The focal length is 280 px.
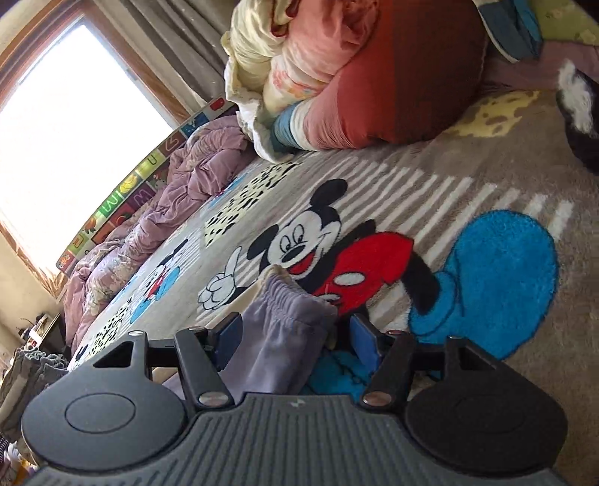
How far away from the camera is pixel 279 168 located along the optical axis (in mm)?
667

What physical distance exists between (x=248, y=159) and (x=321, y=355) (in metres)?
1.151

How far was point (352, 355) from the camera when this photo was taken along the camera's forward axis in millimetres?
151

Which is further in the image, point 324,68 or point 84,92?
point 84,92

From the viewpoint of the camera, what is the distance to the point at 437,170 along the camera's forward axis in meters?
0.236

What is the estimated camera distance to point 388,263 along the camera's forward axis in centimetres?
19.2

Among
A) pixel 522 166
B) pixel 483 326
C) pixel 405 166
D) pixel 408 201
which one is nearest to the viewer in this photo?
pixel 483 326

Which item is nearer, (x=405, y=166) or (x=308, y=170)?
(x=405, y=166)

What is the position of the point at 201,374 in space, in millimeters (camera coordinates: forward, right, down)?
(67, -25, 33)

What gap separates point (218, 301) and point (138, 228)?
1.119 metres

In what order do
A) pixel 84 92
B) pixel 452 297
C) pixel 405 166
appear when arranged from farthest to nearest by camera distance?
pixel 84 92
pixel 405 166
pixel 452 297

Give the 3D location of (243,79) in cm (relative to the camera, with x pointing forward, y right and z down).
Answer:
(61.2, -13.5, -44.7)

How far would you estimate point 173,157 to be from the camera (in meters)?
1.351

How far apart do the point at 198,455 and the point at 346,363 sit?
0.123 metres

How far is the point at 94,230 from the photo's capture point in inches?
54.19

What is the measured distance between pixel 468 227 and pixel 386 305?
7.8 cm

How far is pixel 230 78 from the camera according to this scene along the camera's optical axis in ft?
1.983

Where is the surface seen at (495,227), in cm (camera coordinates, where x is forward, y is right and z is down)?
(14.4, 12.7, -1.6)

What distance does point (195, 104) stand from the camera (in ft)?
4.555

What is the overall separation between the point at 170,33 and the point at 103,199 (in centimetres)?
109.9

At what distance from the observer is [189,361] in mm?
73

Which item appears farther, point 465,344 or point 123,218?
point 123,218

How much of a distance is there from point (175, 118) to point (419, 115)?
154.2 cm
